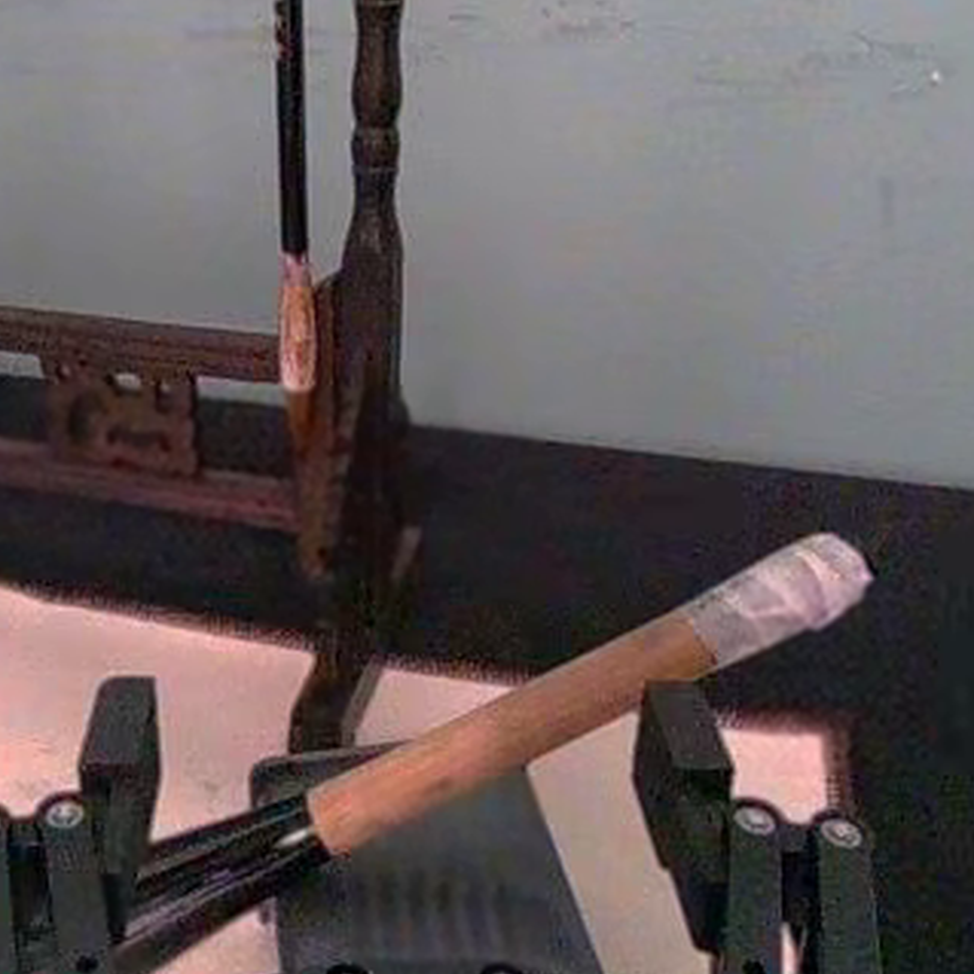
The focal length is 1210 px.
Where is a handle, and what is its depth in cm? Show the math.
Position in the image: (816, 578)
Endpoints: (315, 830), (858, 559)
Apparent size = √((858 - 315)² + (830 - 559)²) = 607 px
Physical size ≈ 11.4 cm
Depth = focal length · physical size / apparent size = 1210 · 11.4 / 607 = 22.7 cm
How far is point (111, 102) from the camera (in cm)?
49.8
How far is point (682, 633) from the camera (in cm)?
23.1
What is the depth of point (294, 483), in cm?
34.3
